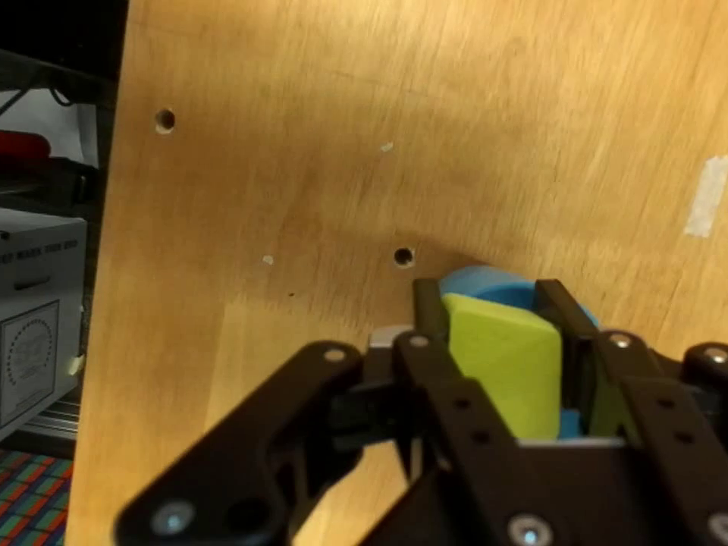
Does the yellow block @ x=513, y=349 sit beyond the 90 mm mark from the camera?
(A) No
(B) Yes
B
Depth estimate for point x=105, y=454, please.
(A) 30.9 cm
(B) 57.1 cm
A
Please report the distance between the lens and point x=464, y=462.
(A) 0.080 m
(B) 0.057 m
A
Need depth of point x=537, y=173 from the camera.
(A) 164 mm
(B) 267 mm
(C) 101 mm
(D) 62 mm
B
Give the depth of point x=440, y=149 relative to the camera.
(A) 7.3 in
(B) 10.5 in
B
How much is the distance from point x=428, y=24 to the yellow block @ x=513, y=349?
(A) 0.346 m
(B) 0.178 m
B
